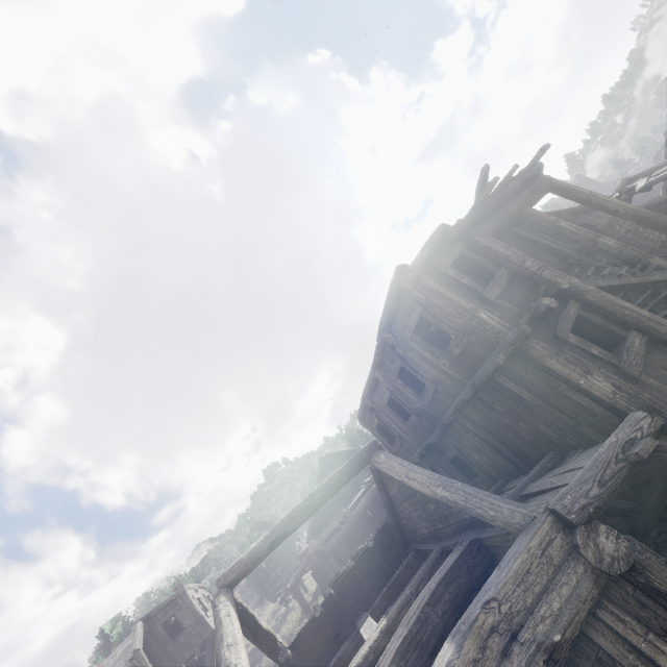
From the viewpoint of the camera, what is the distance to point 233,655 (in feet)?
18.9

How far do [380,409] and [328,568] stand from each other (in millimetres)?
11932

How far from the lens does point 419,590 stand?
7.38 m

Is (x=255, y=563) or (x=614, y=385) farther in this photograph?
(x=255, y=563)

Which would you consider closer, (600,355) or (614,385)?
(614,385)

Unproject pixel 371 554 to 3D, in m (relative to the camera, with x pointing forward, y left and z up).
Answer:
(10.52, -1.20, -6.99)

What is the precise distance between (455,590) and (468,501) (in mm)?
1575

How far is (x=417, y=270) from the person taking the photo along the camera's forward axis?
7.80m

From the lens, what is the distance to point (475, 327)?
7242mm

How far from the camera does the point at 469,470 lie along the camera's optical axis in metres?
11.0

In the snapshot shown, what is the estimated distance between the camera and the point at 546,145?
31.7 ft

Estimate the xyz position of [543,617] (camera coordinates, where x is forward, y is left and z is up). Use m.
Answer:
(3.74, -2.36, -3.19)

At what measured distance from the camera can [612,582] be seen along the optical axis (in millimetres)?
3965

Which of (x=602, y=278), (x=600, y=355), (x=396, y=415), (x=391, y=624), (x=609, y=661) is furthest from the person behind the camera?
(x=396, y=415)

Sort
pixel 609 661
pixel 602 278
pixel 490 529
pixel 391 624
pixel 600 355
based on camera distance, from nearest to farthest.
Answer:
pixel 609 661
pixel 490 529
pixel 600 355
pixel 391 624
pixel 602 278

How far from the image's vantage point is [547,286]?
304 inches

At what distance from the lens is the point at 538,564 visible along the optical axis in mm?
4062

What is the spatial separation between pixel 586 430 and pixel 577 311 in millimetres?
2491

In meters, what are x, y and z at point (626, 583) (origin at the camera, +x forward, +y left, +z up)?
(3.96, -3.48, -2.96)

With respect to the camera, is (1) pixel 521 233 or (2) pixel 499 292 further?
(1) pixel 521 233

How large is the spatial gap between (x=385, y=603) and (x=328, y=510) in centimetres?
1299

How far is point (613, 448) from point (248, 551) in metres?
7.77

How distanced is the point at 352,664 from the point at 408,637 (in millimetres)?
2541
